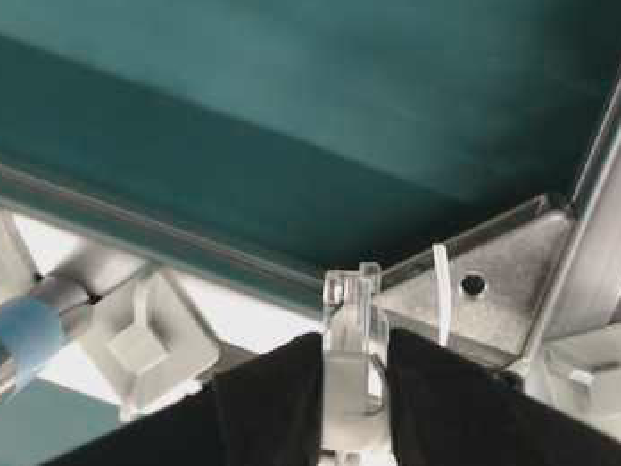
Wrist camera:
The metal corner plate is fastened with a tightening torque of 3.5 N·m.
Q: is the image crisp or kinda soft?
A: It's fairly soft, with fine details a bit blurred.
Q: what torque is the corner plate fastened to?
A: 3.5 N·m
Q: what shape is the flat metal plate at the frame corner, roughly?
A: roughly triangular
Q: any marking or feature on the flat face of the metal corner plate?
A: a round dark hole
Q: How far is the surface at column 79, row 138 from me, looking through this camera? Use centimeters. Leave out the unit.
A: 23.1
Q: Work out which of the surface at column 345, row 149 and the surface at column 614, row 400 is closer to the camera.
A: surface at column 614, row 400
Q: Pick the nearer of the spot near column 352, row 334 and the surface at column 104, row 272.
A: spot near column 352, row 334
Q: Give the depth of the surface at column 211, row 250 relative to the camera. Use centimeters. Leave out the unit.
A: 21.4
